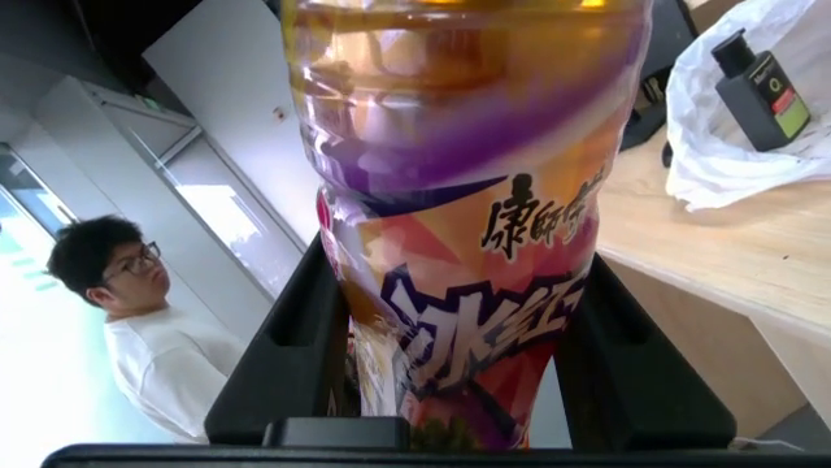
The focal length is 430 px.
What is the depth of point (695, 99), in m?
0.529
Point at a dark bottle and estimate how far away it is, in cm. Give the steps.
Location: (755, 89)
Edges: (724, 41), (790, 142)
Size in the image = √((790 − 724)² + (142 − 41)²) = 121 px
Actual size ≈ 12.9 cm
Depth = focal length × actual size ÷ size in the image = 430 × 12.9 ÷ 121 = 45.8 cm
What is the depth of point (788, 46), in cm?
49.5
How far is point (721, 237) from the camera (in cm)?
40.3
